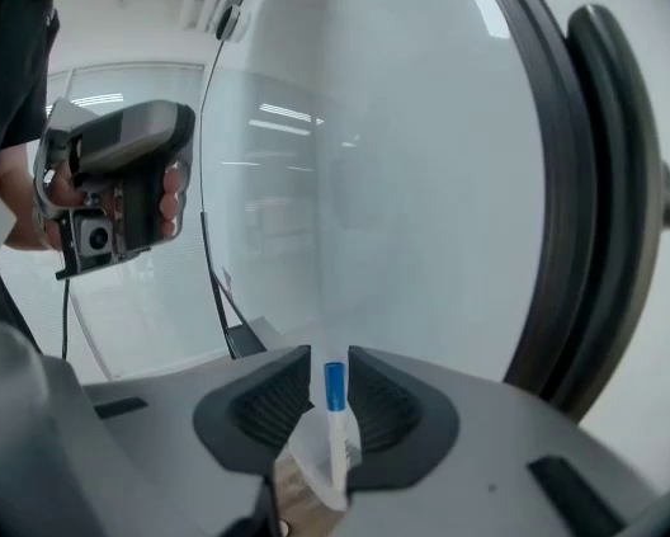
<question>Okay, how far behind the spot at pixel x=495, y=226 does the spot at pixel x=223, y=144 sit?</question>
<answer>Something like 281 millimetres.</answer>
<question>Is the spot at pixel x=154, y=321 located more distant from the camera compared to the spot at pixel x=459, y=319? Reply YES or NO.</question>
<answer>YES.</answer>
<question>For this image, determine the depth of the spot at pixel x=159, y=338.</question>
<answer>It's 1247 millimetres away.</answer>
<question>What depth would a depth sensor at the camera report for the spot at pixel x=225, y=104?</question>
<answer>317 millimetres from the camera.</answer>
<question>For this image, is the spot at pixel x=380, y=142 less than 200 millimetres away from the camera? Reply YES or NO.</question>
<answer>YES.</answer>
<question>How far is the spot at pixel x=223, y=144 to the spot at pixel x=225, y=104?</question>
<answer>Roughly 101 millimetres.</answer>
